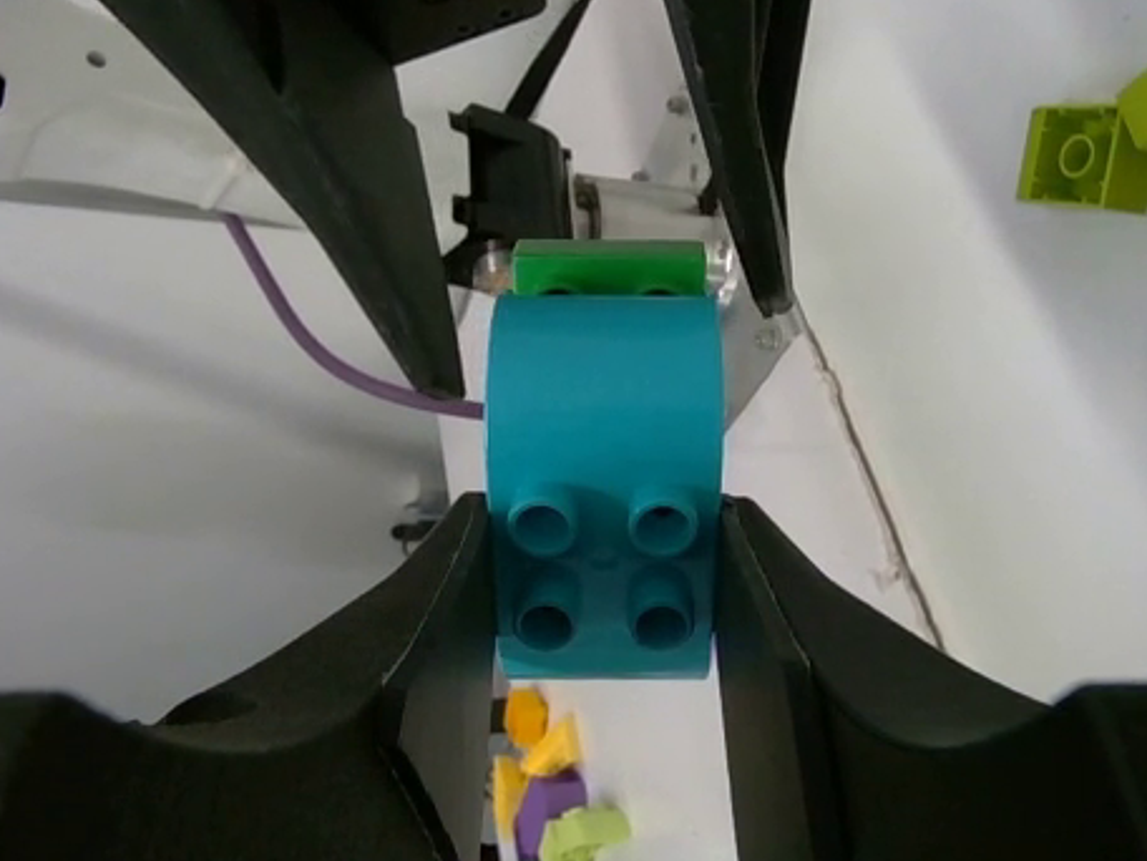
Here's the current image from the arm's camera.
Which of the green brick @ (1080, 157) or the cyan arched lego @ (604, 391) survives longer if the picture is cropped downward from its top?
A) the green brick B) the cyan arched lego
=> B) the cyan arched lego
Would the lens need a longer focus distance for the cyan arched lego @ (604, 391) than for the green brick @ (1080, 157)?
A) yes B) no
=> B) no
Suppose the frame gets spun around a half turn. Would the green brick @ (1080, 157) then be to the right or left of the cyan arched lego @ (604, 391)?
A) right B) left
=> B) left
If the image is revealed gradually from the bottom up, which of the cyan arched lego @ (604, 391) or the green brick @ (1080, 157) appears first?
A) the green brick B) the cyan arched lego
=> B) the cyan arched lego
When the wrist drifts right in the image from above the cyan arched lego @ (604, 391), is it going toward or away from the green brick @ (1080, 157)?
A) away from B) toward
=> B) toward
